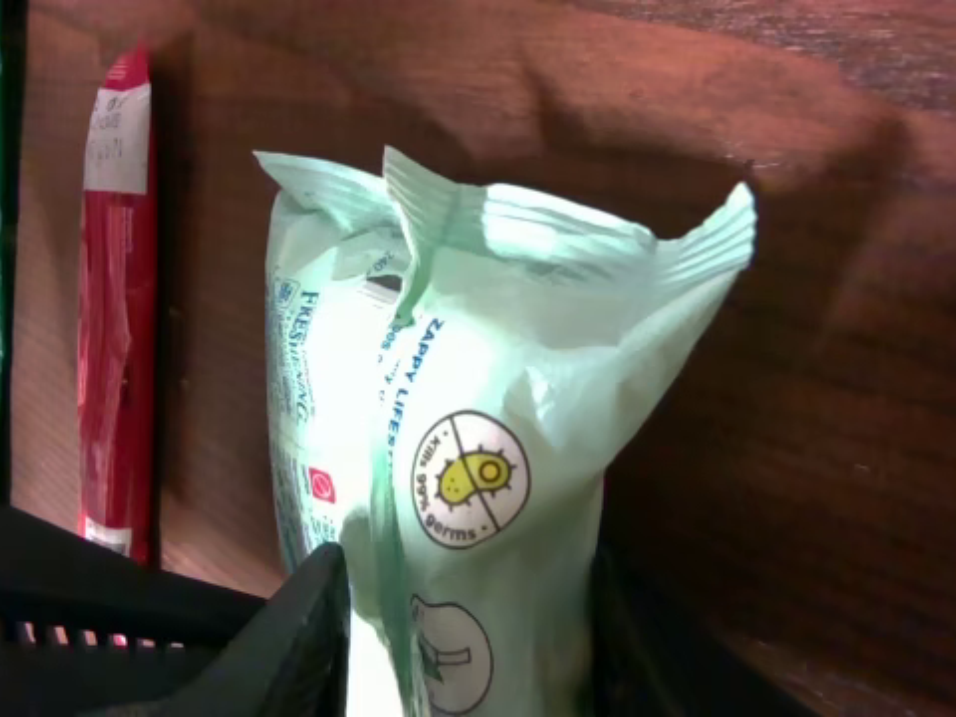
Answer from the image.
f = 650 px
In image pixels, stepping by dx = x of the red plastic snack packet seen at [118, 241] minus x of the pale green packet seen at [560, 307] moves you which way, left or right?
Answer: left
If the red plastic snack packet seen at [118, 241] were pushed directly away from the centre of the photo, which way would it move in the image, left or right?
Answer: left
